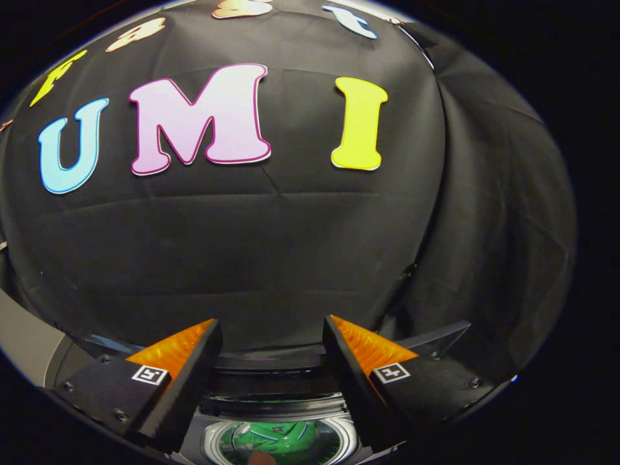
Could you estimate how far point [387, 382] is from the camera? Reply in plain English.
That's 0.060 metres.
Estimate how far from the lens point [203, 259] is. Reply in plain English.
I'd estimate 0.504 metres.
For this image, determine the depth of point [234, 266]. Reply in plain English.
Close to 0.534 metres.
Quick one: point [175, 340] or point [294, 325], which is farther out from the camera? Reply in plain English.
Point [294, 325] is deeper.
